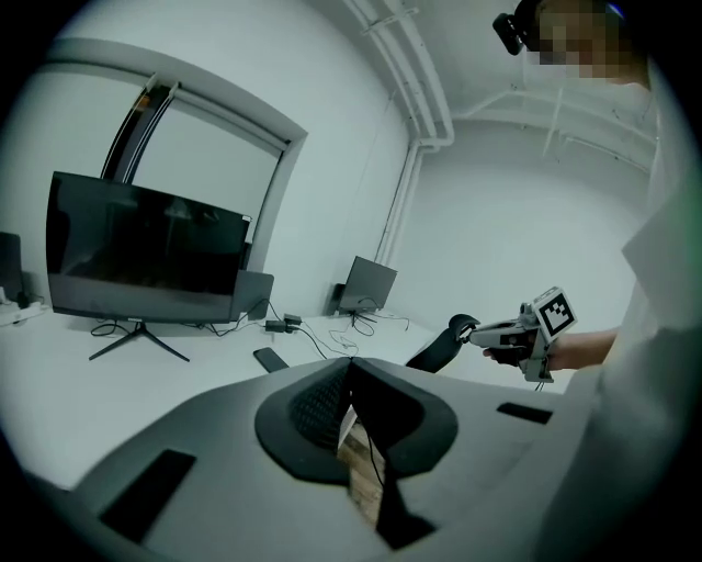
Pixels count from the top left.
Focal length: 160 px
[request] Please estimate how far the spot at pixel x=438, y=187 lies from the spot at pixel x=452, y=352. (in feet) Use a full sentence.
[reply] Measured in 3D, the distance from the spot at pixel x=438, y=187 to the spot at pixel x=452, y=352 is 5.6 ft.
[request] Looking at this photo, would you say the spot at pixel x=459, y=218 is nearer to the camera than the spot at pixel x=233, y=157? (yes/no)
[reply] No
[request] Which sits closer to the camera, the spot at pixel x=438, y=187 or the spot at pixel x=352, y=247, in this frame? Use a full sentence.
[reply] Comparing how far the spot at pixel x=438, y=187 and the spot at pixel x=352, y=247 are from the camera, the nearer is the spot at pixel x=352, y=247.
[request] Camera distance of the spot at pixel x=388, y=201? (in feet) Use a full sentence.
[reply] The estimated depth of the spot at pixel x=388, y=201 from the camera is 5.0 ft.
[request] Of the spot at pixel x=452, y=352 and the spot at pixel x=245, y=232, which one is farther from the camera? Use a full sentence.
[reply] Out of the spot at pixel x=245, y=232 and the spot at pixel x=452, y=352, the one further from the camera is the spot at pixel x=452, y=352.
